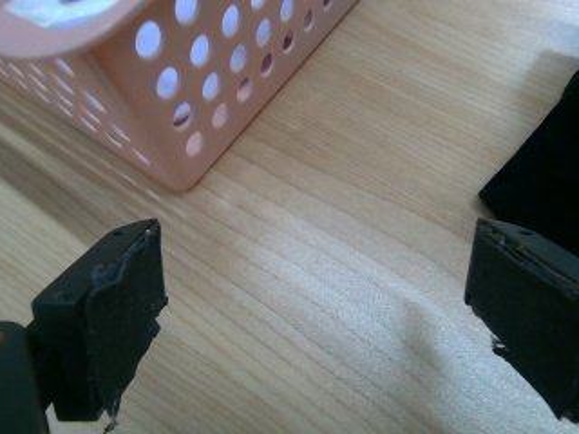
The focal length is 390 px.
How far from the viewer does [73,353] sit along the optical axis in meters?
0.063

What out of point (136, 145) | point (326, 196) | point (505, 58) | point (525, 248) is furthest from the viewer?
point (505, 58)

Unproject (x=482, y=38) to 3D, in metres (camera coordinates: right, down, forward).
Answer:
(0.090, -0.083, 0.184)

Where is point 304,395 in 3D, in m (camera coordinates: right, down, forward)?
(0.005, 0.057, 0.126)

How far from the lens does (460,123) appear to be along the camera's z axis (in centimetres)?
16.5

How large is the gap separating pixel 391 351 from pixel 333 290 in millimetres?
28

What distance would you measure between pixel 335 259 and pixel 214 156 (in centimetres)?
6.4

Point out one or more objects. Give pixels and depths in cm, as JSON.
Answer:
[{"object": "pink basket", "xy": [198, 136], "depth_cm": 14.3}]

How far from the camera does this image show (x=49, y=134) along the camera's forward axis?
181mm

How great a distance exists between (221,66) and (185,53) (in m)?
0.020

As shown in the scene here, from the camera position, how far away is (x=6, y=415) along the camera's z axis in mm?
46

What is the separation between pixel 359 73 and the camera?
7.13 inches

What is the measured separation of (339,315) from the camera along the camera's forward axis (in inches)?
5.35

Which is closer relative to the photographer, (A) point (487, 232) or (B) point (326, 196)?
(A) point (487, 232)

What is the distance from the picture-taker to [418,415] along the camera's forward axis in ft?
0.399

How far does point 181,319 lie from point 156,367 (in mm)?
18

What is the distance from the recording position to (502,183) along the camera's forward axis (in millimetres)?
148

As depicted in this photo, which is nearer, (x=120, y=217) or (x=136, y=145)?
(x=136, y=145)
